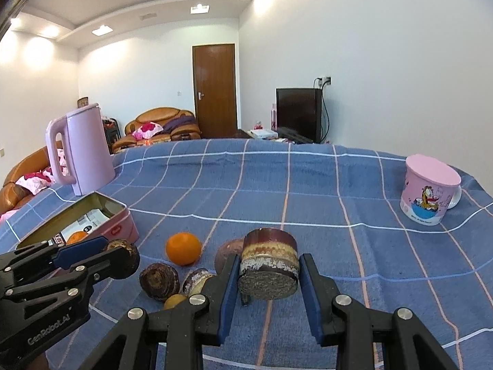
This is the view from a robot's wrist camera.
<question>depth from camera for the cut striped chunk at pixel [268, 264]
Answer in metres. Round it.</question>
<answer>0.10 m</answer>
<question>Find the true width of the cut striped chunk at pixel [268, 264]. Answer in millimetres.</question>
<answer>31 mm</answer>
